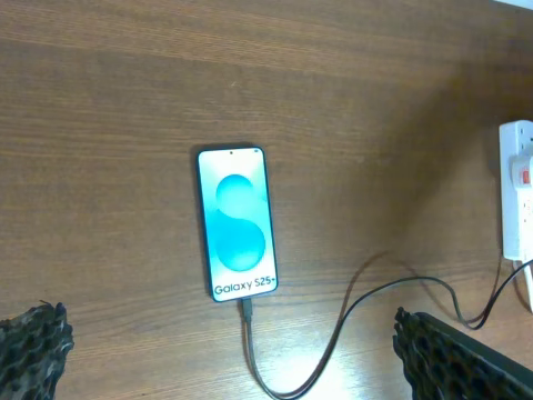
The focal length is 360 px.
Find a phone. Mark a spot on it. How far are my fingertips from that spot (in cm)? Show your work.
Where the fingertips would meet: at (236, 328), depth: about 9.5 cm
Phone: at (231, 167), depth: about 38.0 cm
Forward = object depth - fingertip depth = 38.0 - 9.5 = 28.5 cm
Right of the fingertips: about -0.9 cm
Down from the fingertips: about -6.9 cm
Straight-line distance = sqrt(forward^2 + right^2 + down^2) = sqrt(28.5^2 + (-0.9)^2 + (-6.9)^2) = 29.3 cm
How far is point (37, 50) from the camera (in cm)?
32.9
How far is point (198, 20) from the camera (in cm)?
38.4
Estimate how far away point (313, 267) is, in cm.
42.3
